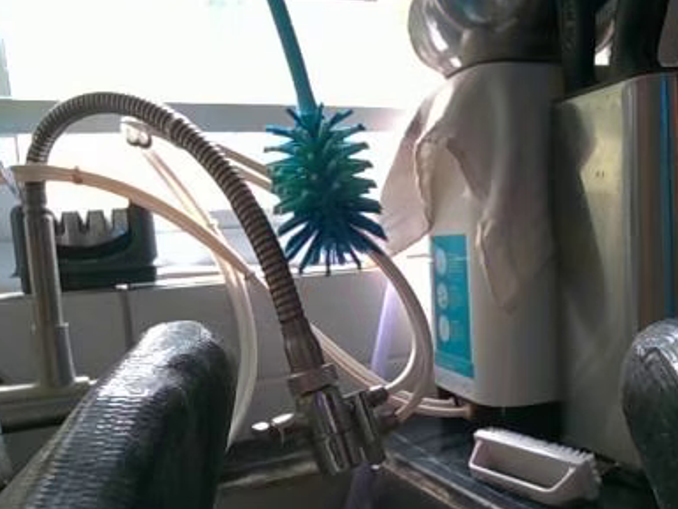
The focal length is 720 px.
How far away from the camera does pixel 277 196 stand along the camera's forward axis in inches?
14.66

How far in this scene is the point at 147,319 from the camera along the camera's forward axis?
1.587 feet

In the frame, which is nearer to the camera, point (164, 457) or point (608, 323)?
point (164, 457)

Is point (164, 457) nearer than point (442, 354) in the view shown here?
Yes

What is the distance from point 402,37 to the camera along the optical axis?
501 millimetres

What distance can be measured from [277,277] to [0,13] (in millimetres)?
332

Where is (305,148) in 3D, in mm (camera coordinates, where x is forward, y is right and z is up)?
(376, -17, 55)

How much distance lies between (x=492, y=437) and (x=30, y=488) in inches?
14.79

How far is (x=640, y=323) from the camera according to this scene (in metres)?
0.370

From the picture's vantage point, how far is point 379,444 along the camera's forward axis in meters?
0.342

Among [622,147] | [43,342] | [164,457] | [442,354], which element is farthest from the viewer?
[442,354]

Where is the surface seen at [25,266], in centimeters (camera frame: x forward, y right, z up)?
(45.4, -19.8, -0.9)

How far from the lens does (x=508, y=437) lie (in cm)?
40.2

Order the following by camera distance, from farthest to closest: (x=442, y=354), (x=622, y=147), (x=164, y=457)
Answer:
(x=442, y=354)
(x=622, y=147)
(x=164, y=457)

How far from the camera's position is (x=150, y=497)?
0.066 metres

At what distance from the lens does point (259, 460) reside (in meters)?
0.480

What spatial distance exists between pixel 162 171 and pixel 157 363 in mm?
400

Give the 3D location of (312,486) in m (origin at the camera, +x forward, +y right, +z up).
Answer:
(0.478, -0.018, -0.163)

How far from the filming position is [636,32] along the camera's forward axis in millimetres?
375

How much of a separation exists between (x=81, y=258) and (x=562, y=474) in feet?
1.128

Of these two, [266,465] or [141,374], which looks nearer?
[141,374]

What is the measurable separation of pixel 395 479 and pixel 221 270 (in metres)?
0.190

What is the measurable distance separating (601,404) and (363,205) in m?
0.182
